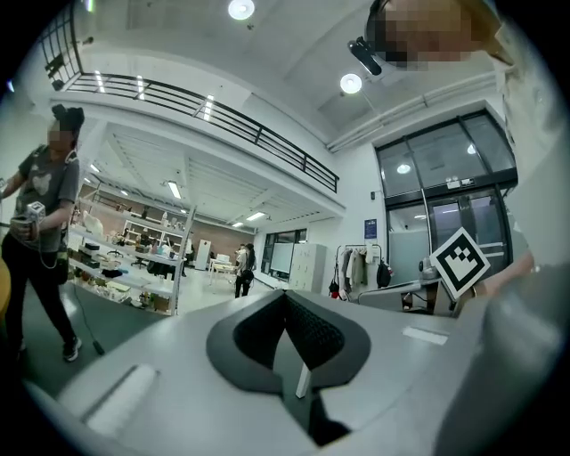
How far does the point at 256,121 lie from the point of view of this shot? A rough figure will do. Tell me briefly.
That's 8 feet.

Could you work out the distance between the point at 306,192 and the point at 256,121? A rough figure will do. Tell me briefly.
It's about 6 feet.

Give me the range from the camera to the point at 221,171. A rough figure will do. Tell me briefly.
Close to 9 feet.

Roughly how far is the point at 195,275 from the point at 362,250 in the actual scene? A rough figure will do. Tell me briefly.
Looks like 19 feet.

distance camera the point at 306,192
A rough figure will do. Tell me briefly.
Its depth is about 9 feet.

